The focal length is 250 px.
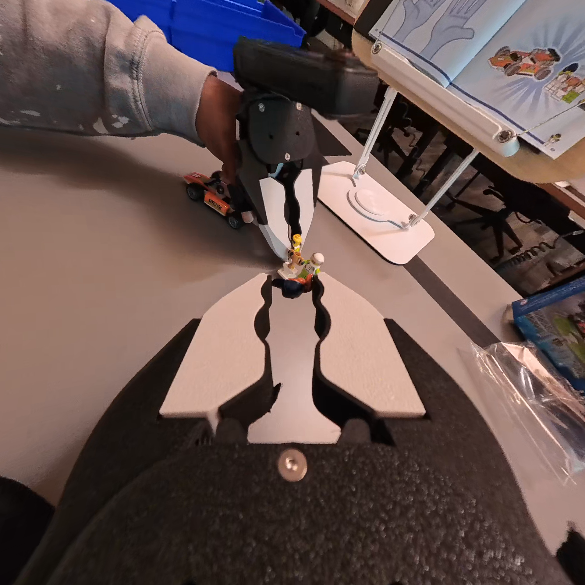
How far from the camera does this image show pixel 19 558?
0.385 feet

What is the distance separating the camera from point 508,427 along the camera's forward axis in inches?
10.37

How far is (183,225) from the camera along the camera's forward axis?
11.09 inches

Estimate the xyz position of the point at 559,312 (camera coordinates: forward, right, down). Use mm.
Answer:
(317, 345, 26)

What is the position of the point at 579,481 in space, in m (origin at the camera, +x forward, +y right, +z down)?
(0.254, 0.298, 0.196)

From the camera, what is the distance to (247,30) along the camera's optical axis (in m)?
0.512

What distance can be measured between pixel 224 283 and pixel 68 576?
22.8 centimetres

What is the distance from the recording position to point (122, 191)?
0.924 feet

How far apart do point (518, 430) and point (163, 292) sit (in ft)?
1.297

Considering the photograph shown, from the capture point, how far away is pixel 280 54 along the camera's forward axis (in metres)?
0.162

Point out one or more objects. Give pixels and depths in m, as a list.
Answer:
- orange-and-blue minifigure [292, 286]: 0.141 m

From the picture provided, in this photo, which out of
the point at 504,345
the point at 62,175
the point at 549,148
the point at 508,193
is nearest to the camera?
the point at 549,148

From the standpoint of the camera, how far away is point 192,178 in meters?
0.306

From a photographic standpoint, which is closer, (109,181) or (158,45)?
(158,45)

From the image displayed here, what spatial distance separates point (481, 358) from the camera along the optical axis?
0.300 m

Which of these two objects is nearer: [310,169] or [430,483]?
[430,483]

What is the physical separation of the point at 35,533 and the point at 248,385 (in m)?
0.162

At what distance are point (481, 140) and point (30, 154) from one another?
492mm
